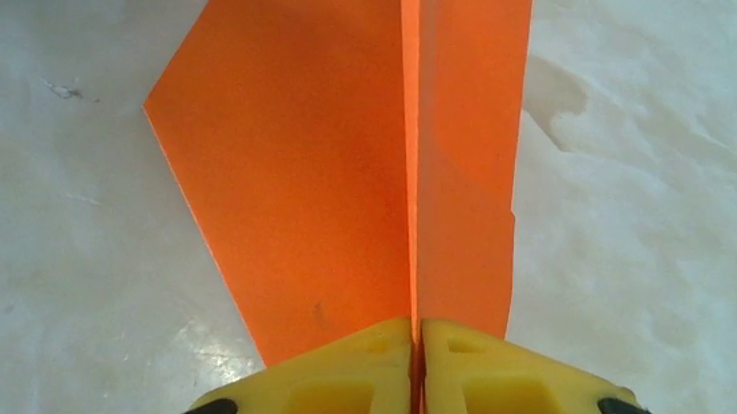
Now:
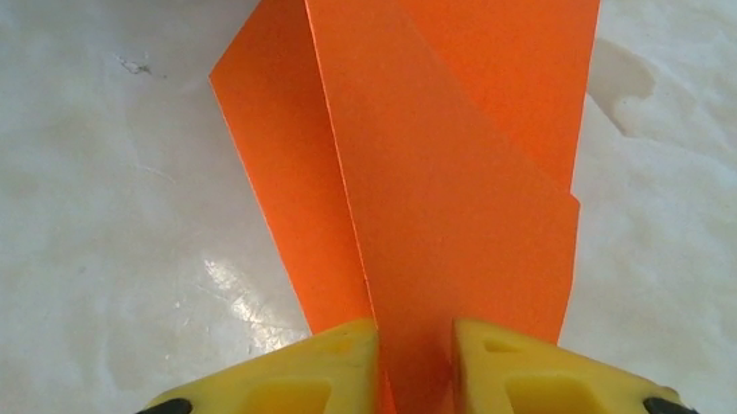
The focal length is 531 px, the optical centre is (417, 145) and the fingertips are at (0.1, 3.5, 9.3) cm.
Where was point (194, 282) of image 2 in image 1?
[134, 315]
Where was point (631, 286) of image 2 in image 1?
[569, 295]
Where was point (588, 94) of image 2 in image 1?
[526, 111]
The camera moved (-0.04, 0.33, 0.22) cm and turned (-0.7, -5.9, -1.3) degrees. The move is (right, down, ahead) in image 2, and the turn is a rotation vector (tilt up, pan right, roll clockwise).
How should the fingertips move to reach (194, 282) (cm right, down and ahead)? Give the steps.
In image 1: (134, 315)
Lens distortion: small
Corrected for the turn = (134, 315) rotated by (0.7, 5.9, 1.3) degrees = (198, 294)
Parallax in y = 294 - 282 = 12 px
Pixels from centre = 294 - 145 = 149 px
Depth = (focal length * move down - pixels from centre * move ahead) / parallax = (531 * 0.33 - 149 * 0.22) / 12 = (175.23 - 32.78) / 12 = 142.45 / 12 = 11.9 cm
Right of the camera = (x - centre x) * depth / focal length = (194 - 417) * 11.9 / 531 = -5.0 cm
Down from the camera = (y - centre y) * depth / focal length = (282 - 145) * 11.9 / 531 = 3.1 cm
Offset = (right, down, depth) - fingertips = (-5.0, 3.1, 11.9) - (0.1, 3.5, 9.3) = (-5.1, -0.4, 2.6) cm
Is that point where the fingertips would close? no
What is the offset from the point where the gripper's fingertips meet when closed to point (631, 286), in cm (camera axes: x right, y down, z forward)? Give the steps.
In image 1: (569, 295)
Lens distortion: small
Corrected for the turn = (569, 295) rotated by (0.7, 5.9, 1.3) degrees = (626, 297)
Parallax in y = 297 - 286 = 11 px
Pixels from centre = 297 - 145 = 152 px
Depth = (focal length * move down - pixels from centre * move ahead) / parallax = (531 * 0.33 - 152 * 0.22) / 11 = (175.23 - 33.44) / 11 = 141.79 / 11 = 12.9 cm
Right of the camera = (x - centre x) * depth / focal length = (631 - 417) * 12.9 / 531 = 5.2 cm
Down from the camera = (y - centre y) * depth / focal length = (286 - 145) * 12.9 / 531 = 3.4 cm
Offset = (right, down, depth) - fingertips = (5.2, 3.4, 12.9) - (0.1, 3.5, 9.3) = (5.1, -0.1, 3.6) cm
Is that point where the fingertips would close? no
